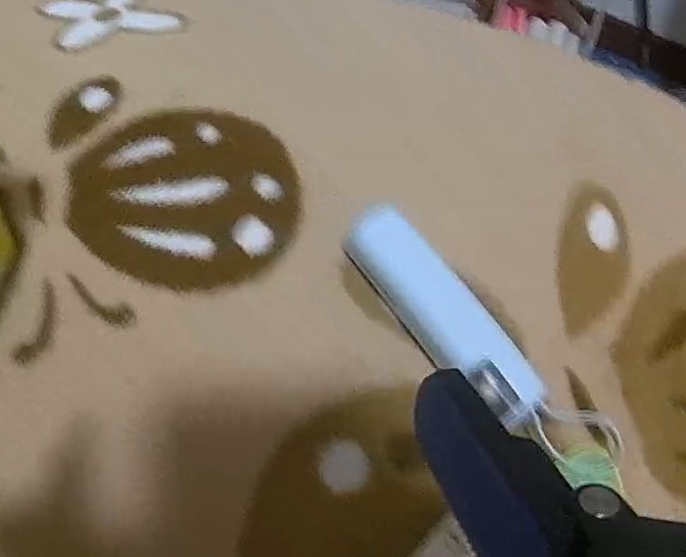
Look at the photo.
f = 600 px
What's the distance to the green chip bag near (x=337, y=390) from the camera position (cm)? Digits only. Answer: not found
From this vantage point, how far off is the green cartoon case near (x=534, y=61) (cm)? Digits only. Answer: not visible
